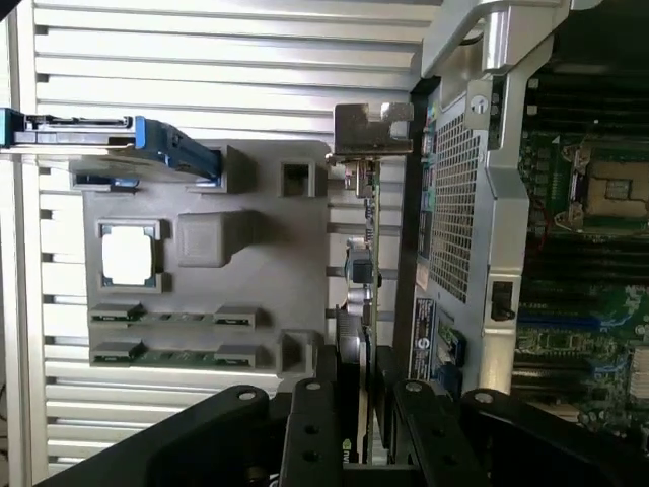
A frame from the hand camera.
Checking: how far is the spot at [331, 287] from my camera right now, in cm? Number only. 36.6
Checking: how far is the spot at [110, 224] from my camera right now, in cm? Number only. 34.3
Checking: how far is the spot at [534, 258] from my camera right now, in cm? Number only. 33.8
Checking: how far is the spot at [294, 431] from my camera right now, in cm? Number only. 8.5
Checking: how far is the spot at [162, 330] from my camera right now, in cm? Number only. 36.0
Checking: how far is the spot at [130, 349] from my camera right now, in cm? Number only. 34.8
